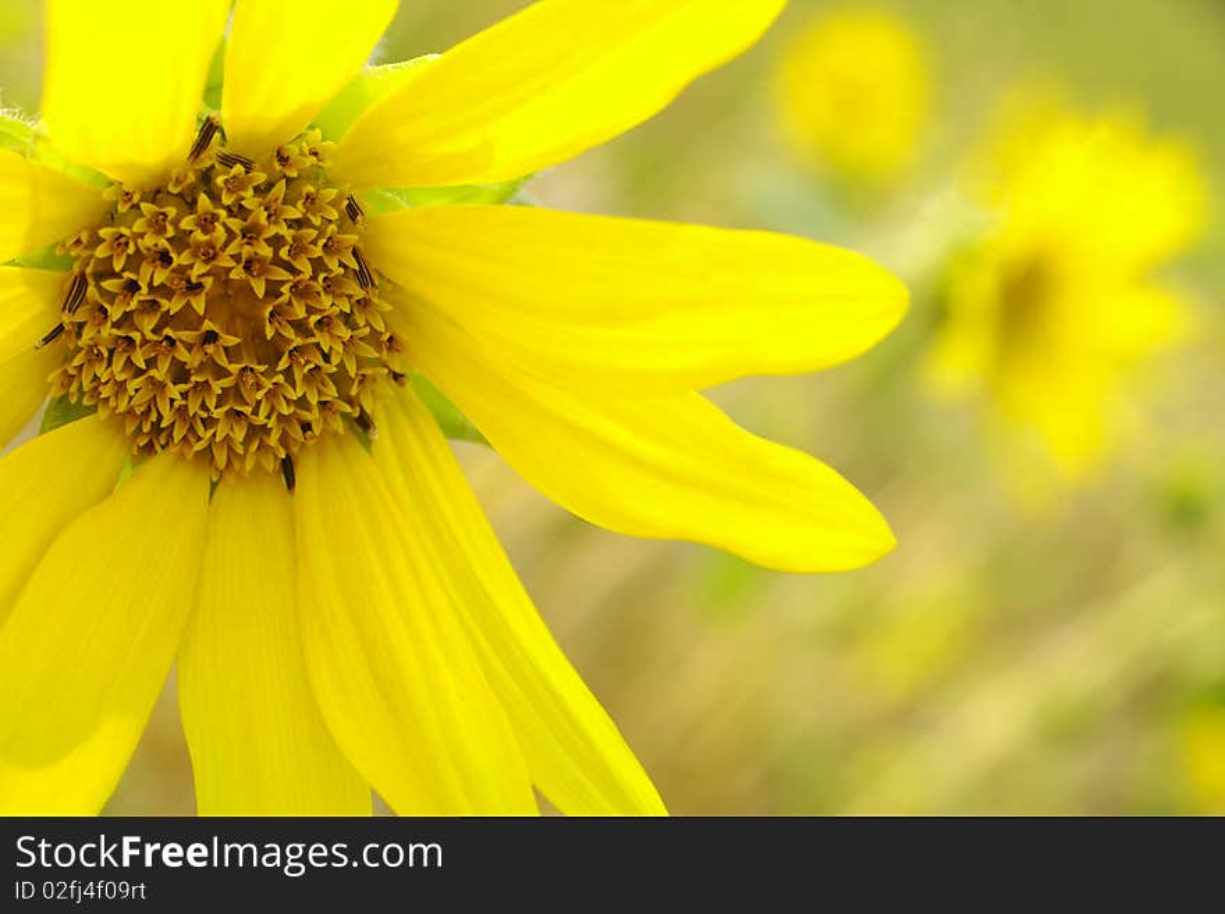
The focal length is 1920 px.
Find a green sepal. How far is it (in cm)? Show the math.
Location: (443, 196)
Edges: (362, 203), (531, 178)
Size in pixels = sqrt((531 - 362)^2 + (203 - 178)^2) = 171 px
Physical size ≈ 1.0 cm
Depth = focal length * physical size / size in pixels = 1920 * 1.0 / 171 = 11.2 cm
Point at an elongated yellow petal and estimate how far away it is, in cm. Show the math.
Location: (636, 294)
Edges: (373, 260), (895, 323)
Size in pixels = sqrt((895 - 373)^2 + (323 - 260)^2) = 526 px
Physical size ≈ 2.9 cm
Depth = focal length * physical size / size in pixels = 1920 * 2.9 / 526 = 10.6 cm
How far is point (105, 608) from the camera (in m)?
0.116
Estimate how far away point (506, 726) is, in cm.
11.6
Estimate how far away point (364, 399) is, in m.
0.121
